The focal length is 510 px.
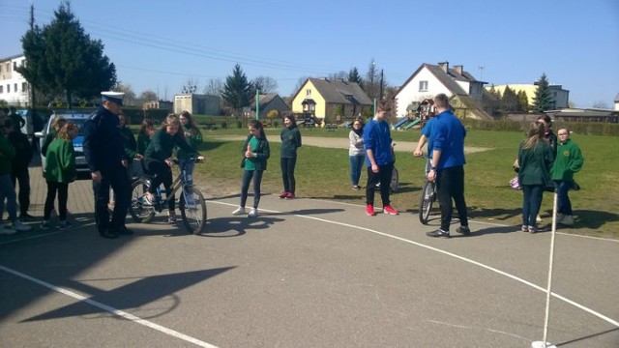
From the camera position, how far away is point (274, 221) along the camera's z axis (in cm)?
892

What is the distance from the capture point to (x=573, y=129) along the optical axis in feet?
156

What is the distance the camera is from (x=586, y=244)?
782 cm

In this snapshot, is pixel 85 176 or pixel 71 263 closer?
pixel 71 263

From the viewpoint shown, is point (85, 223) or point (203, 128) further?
point (203, 128)

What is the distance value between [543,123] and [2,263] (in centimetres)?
821

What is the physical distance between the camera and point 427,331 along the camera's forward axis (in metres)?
4.50

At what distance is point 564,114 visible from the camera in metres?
69.9

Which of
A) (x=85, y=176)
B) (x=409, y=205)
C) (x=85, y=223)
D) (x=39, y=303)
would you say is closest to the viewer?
(x=39, y=303)

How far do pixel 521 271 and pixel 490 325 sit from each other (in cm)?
197

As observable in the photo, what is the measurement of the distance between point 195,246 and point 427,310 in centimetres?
357

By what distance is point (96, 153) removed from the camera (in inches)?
290

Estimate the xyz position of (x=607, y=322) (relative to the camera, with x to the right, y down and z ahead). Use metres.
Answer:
(2.82, 1.40, 4.84)

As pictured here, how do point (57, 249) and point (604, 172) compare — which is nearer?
point (57, 249)

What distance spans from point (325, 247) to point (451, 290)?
6.99ft

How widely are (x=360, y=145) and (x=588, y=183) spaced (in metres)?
7.41

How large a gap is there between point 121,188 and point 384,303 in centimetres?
445

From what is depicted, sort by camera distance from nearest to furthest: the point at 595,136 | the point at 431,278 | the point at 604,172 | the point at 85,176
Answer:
the point at 431,278, the point at 85,176, the point at 604,172, the point at 595,136

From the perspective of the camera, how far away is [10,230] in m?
7.73

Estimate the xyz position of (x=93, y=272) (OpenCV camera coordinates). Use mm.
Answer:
(-2516, 1143, 5961)

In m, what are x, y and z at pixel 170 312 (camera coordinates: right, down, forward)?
(-1.29, 1.29, 4.78)

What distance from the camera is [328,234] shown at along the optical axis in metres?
8.05

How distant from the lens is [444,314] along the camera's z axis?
16.0 feet
